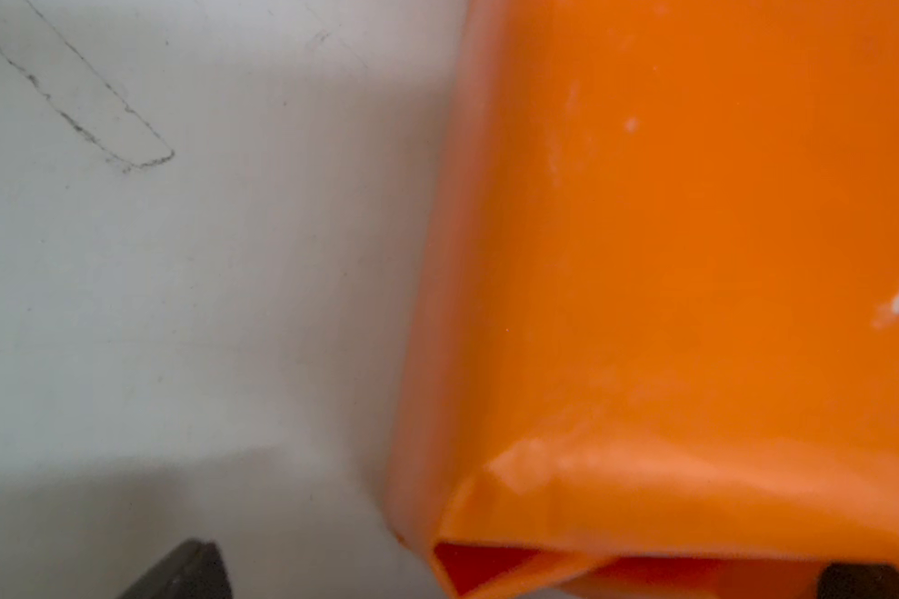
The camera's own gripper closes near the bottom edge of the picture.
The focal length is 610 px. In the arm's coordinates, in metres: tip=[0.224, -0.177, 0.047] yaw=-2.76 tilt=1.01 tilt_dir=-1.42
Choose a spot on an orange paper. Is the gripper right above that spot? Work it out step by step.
Orange paper: pixel (804, 320)
Spot straight below the gripper: (463, 576)
Offset right in the image ≈ 0.035 m
Offset up in the image ≈ 0.032 m
Image right, in the arm's axes = (cos(yaw), sin(yaw)) = (cos(-2.76), sin(-2.76)) = (-0.928, -0.372)
Image up, in the arm's axes = (-sin(yaw), cos(yaw)) = (0.372, -0.928)
Move = offset right × image right + offset up × image up = 0.035 × (-0.928, -0.372) + 0.032 × (0.372, -0.928) = (-0.021, -0.043) m
Goal = tip + move = (0.224, -0.177) + (-0.021, -0.043) = (0.203, -0.220) m
Distance to move = √((-0.021)² + (-0.043)²) = 0.048 m
Lined up (within 0.02 m)? 0.048 ≥ 0.02, so no
